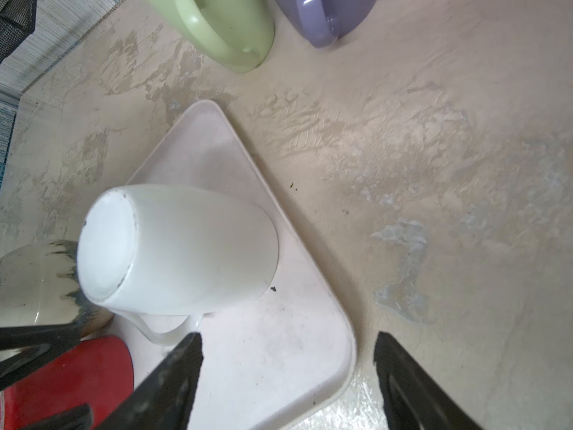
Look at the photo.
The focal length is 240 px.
**If a ripple spread out evenly in all directions from the camera, which object would it pass first, the green mug at (x=226, y=27) or the white mug at (x=179, y=248)?**
the white mug

**Cutting a taut straight cable from the camera to each object, which object, the green mug at (x=226, y=27) or the white mug at (x=179, y=248), gets the longer cable?**
the green mug

**If this photo were flipped upside down, would the green mug at (x=226, y=27) appear below the white mug at (x=179, y=248)?**
yes

